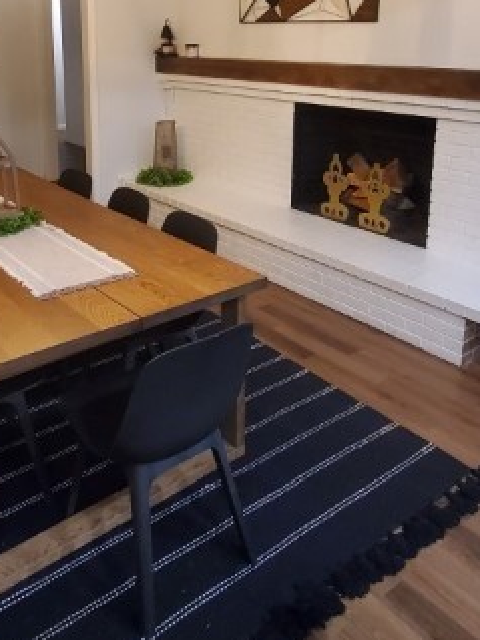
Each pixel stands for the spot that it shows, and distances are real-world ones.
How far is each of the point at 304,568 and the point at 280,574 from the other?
0.07 m

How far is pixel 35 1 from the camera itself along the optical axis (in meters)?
4.88

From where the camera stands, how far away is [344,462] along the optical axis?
2373 mm

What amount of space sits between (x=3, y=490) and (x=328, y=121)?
8.58ft

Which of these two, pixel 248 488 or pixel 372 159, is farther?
pixel 372 159

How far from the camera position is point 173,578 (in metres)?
1.94

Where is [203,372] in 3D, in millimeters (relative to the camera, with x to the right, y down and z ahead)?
(-92, 102, 1572)

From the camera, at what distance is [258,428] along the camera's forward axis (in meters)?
2.54

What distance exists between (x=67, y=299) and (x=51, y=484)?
2.31ft

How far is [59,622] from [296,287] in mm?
2103

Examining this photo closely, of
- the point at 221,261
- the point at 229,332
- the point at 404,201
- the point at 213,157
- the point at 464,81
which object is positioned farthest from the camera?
the point at 213,157

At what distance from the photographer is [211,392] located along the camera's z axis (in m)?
1.66

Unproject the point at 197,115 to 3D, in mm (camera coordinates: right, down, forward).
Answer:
(-298, -1461, 4161)

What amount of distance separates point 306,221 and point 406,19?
1.25 meters

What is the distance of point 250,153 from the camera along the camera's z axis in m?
3.92

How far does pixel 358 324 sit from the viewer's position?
3.24 meters

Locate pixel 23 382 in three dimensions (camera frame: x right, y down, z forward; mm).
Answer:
(-681, 168, 2000)

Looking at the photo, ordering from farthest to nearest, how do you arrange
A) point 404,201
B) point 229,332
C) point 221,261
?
point 404,201 > point 221,261 > point 229,332

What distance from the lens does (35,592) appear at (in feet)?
6.14

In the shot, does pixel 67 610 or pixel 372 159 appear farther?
pixel 372 159

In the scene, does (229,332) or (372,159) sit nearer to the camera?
(229,332)

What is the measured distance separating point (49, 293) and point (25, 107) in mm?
4156

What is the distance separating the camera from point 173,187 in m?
4.17
